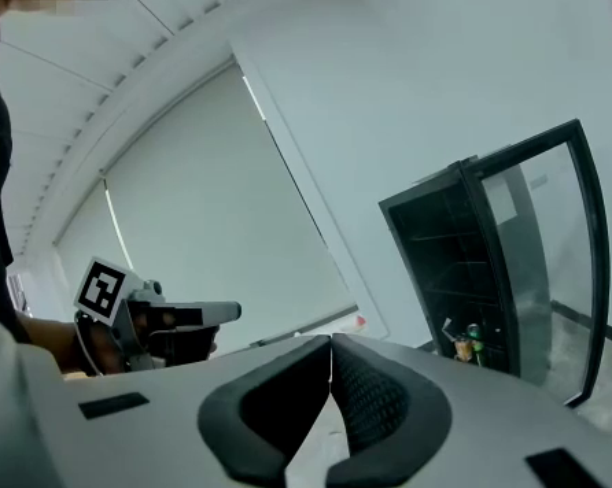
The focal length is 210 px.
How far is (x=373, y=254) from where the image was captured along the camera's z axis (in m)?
1.107

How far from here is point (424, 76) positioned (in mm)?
872

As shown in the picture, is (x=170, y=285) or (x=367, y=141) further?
(x=170, y=285)

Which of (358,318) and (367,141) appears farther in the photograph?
(358,318)

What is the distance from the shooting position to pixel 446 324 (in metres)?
0.704

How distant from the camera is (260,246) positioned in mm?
1416

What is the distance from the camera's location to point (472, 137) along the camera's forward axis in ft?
2.789

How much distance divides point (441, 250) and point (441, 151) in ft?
2.045

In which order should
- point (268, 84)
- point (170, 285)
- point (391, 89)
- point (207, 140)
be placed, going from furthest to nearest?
1. point (170, 285)
2. point (207, 140)
3. point (268, 84)
4. point (391, 89)

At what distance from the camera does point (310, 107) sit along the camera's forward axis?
1080 mm

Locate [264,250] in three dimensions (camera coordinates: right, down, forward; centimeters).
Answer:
(-28.5, 4.2, 141.4)

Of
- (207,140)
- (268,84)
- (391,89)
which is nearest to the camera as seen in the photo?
(391,89)

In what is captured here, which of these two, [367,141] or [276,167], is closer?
[367,141]

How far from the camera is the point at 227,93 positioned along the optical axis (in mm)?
1339

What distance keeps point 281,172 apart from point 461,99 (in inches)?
46.65

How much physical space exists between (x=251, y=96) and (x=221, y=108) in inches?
10.17

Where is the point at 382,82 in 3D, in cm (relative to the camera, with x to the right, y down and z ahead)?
(42.0, -94.6, 95.9)

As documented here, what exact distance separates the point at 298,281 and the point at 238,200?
69.1 centimetres

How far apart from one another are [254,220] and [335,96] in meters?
0.933

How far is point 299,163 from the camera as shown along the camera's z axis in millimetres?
1136

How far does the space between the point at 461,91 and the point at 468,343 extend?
1.315m

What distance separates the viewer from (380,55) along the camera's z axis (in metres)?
0.934

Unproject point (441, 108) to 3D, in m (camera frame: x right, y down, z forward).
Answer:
(0.746, -0.770, 0.883)
